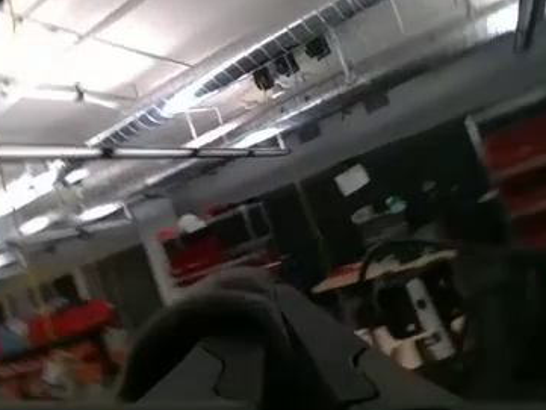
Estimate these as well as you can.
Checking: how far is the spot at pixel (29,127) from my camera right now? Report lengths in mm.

4399

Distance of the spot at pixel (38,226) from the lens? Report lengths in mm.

5349

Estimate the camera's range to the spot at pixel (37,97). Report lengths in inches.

156.6

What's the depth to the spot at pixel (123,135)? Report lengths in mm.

4801

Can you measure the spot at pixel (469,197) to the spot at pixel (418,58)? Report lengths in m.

1.433

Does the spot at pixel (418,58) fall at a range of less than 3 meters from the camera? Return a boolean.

false

